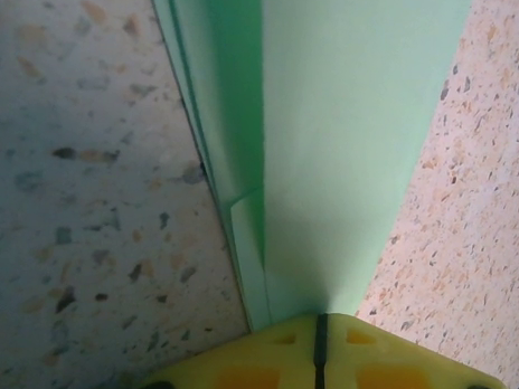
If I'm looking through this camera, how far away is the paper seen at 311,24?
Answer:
about 0.067 m
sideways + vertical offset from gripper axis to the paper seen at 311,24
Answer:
left 0.002 m; up 0.063 m
